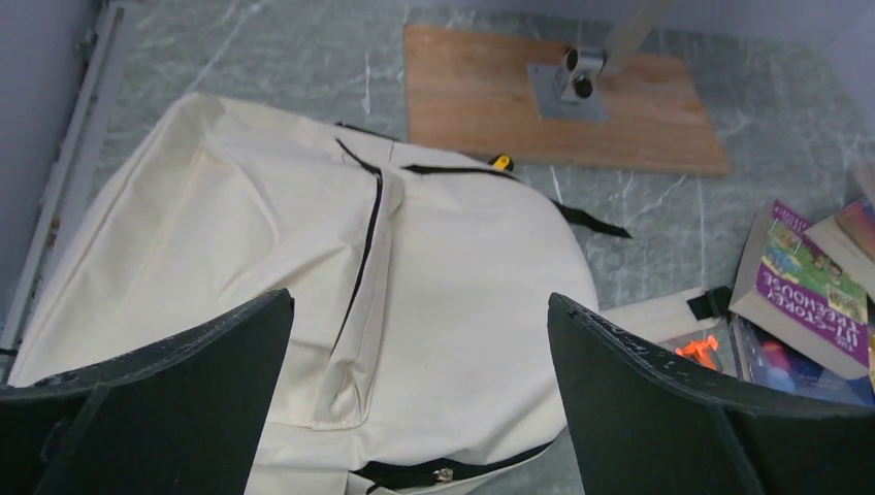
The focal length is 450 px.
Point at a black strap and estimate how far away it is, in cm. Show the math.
Location: (709, 306)
Edges: (690, 310), (730, 300)
Size in pixels = sqrt((730 - 690)**2 + (310 - 300)**2) = 41 px
Real size ~ 4.5 cm
Depth = focal length * real size / size in pixels = 450 * 4.5 / 41 = 49.4 cm
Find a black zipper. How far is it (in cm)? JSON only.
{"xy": [368, 167], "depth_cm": 39.9}
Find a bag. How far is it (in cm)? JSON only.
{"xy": [259, 201], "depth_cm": 34.1}
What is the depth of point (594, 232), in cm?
52.6
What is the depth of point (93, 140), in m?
0.463
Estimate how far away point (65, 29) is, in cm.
51.0
